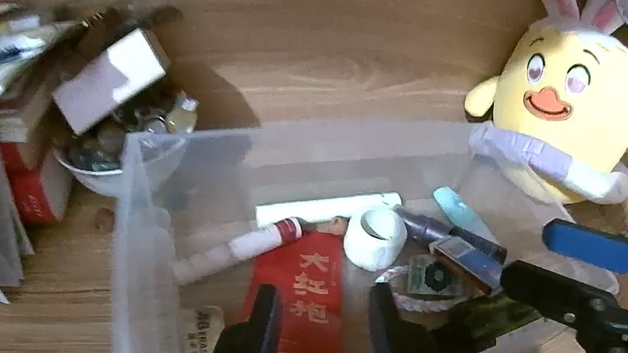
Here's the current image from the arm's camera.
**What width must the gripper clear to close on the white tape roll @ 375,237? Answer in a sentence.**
A gripper closing on the white tape roll @ 375,237 needs an opening of about 3.7cm.

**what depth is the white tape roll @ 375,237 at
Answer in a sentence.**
The distance from the camera to the white tape roll @ 375,237 comes out to 23.4cm.

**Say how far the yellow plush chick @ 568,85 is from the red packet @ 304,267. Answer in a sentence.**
The vector from the yellow plush chick @ 568,85 to the red packet @ 304,267 has a length of 25.9cm.

